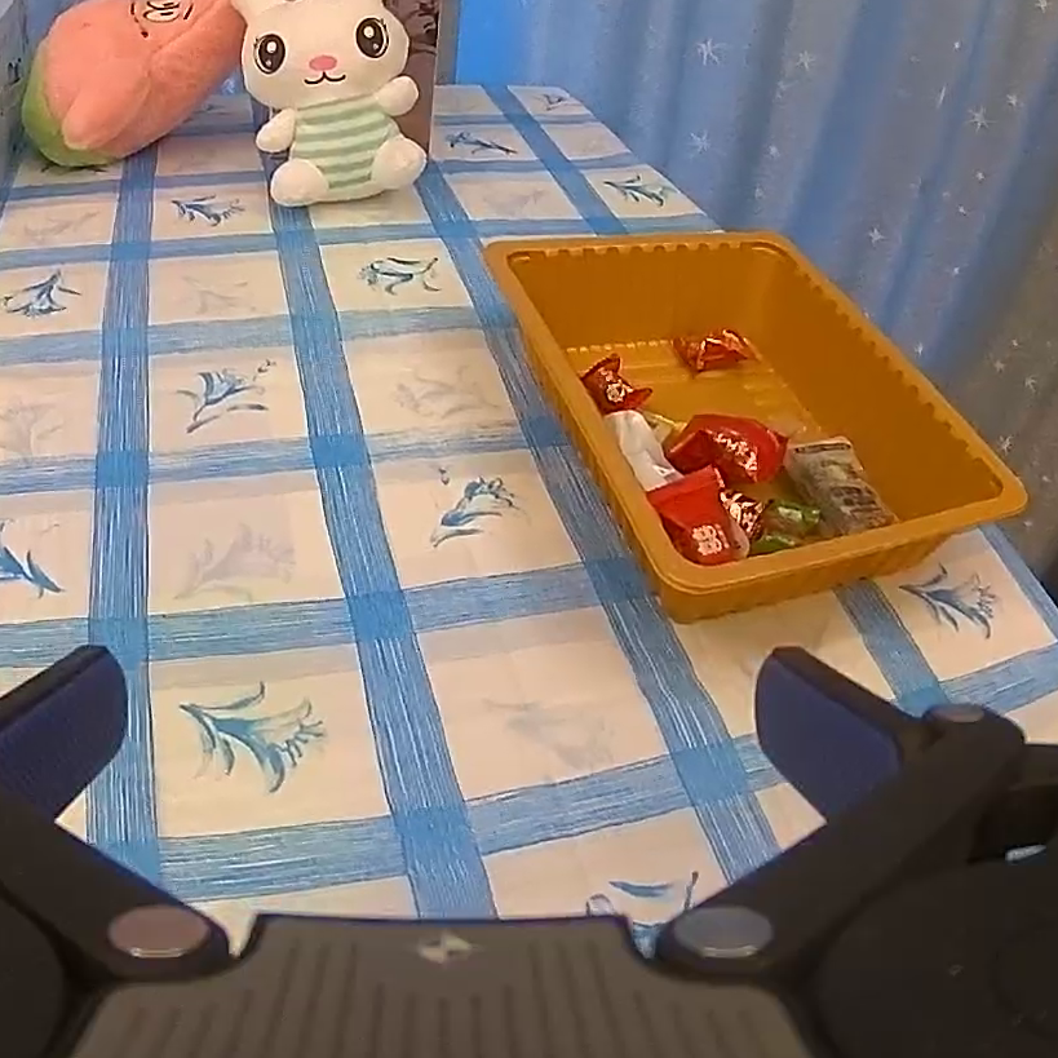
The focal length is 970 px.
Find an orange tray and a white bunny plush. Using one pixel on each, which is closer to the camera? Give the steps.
Orange tray: pixel (823, 377), depth ≈ 55.8 cm
White bunny plush: pixel (327, 56), depth ≈ 65.5 cm
Compare the depths: 55.8 < 65.5
Closer: orange tray
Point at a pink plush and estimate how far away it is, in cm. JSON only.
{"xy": [127, 67], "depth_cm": 69.2}
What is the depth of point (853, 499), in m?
0.473
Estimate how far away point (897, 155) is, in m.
1.033
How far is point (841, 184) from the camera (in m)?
1.052
